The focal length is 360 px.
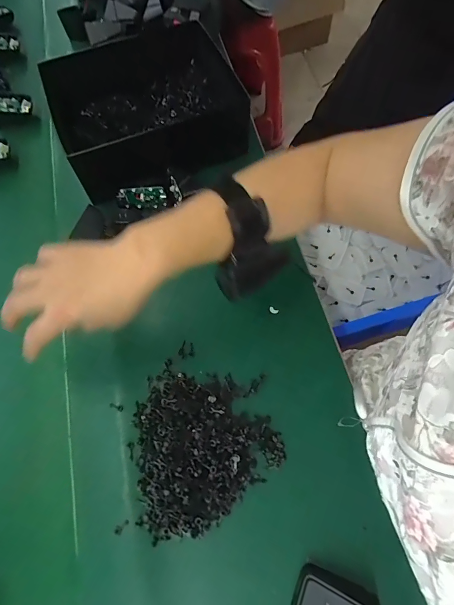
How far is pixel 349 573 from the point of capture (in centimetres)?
31.6

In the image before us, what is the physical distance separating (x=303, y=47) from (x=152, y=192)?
153.0 cm

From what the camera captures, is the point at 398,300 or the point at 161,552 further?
the point at 398,300

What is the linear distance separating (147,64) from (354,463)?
23.97 inches

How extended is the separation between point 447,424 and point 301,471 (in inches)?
10.42

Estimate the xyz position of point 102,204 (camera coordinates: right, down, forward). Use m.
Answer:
(-0.166, -0.130, 0.476)

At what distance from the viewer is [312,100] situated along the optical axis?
4.995 feet

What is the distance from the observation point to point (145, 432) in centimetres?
36.3

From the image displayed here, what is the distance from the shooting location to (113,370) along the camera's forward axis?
445 mm

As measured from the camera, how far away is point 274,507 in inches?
15.24

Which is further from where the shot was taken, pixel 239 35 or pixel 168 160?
pixel 239 35

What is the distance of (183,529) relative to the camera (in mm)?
330

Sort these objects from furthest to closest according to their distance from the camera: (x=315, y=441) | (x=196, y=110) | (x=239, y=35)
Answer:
(x=239, y=35) → (x=196, y=110) → (x=315, y=441)

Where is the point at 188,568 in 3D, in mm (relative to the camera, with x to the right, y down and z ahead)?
(-36, 252, 339)

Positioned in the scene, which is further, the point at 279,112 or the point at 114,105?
the point at 279,112

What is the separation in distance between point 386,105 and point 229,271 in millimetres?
799

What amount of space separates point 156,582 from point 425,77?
1.013 m

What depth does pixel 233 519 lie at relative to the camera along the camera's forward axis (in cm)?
37.7

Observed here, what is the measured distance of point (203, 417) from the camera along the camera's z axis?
36.0cm

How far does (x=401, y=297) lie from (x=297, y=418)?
1.313 ft

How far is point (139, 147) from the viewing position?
44.5 centimetres

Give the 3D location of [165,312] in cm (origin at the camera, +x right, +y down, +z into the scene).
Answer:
(-8.1, 1.3, 46.8)

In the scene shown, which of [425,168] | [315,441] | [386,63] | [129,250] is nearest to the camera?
[425,168]
